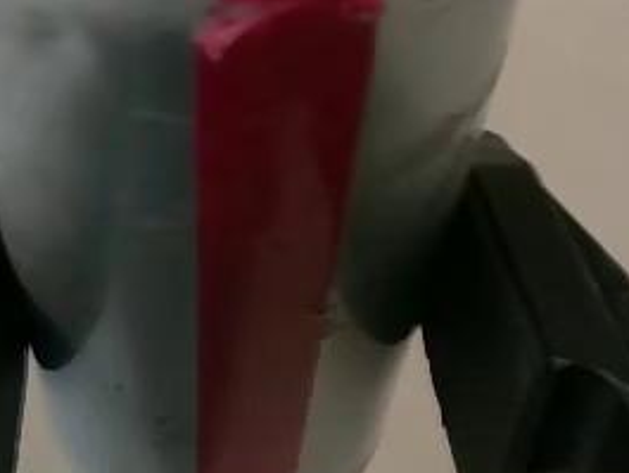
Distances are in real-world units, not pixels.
Query: For the log: distance between the spot at pixel (278, 172) and the spot at pixel (523, 459)? A rough figure will do.
Result: About 35 millimetres
Query: Camera distance of the uncapped silver bottle at pixel (269, 86)? A rough figure will do.
Result: About 63 millimetres
Query: How far is the uncapped silver bottle at pixel (269, 86) from the spot at pixel (361, 58)? A rough figure will do.
Result: About 7 millimetres
Query: Work out how far the spot at pixel (523, 459) is from the camera's viewpoint. A rough figure will do.
Result: About 87 millimetres
Query: Say which is more distant from the camera: the spot at pixel (361, 58) or the spot at pixel (124, 341).
Result: The spot at pixel (124, 341)
Query: how far between the spot at pixel (200, 129) and the spot at pixel (124, 341)
A rough figure will do.
Result: About 29 millimetres
Query: Please tell me the depth of the spot at pixel (278, 172) as seen from the camera. A rough figure will do.
Result: About 70 millimetres
